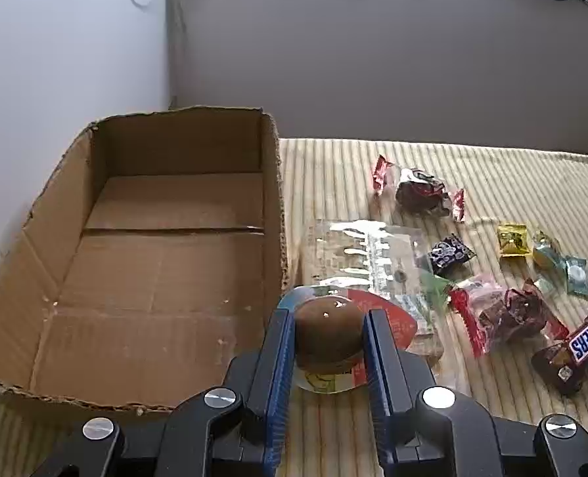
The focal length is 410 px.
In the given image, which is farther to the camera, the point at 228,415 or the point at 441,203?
the point at 441,203

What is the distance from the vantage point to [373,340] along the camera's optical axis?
10.1 cm

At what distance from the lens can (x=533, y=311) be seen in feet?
0.74

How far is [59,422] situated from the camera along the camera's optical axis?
0.17 m

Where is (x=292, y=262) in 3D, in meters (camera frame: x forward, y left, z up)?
(0.287, 0.001, -0.017)

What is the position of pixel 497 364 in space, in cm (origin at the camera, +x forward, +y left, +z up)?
(22.9, -12.9, -8.3)

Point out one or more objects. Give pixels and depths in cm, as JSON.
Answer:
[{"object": "chocolate egg pack", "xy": [330, 339], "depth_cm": 11.4}, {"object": "cardboard box", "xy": [166, 267], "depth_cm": 27.9}]

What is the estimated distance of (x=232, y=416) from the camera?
0.252 feet

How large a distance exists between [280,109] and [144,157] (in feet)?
1.76

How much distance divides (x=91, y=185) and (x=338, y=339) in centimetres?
29.0

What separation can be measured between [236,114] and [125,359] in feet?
0.71

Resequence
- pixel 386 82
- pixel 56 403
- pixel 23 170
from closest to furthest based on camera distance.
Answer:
pixel 56 403, pixel 23 170, pixel 386 82

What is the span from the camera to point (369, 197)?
0.35 meters

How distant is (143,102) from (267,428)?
2.079ft

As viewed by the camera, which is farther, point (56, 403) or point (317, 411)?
point (317, 411)

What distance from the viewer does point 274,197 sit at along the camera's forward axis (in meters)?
0.26

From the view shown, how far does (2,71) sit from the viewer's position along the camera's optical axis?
0.24 meters

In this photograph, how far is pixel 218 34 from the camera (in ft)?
2.33
